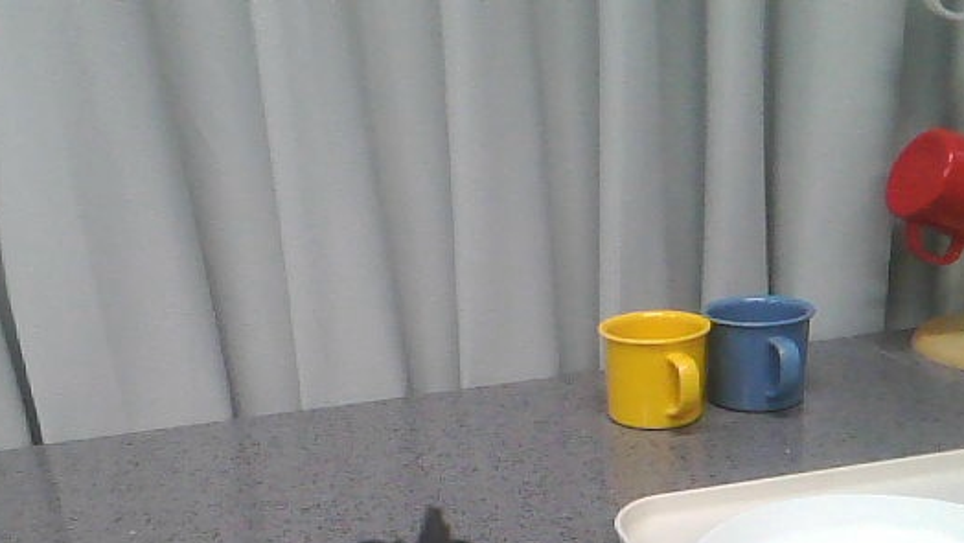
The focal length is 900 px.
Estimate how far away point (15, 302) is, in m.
0.701
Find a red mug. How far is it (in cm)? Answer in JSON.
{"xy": [944, 184], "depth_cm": 64.5}
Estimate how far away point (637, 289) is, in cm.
75.8
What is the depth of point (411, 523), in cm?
55.0
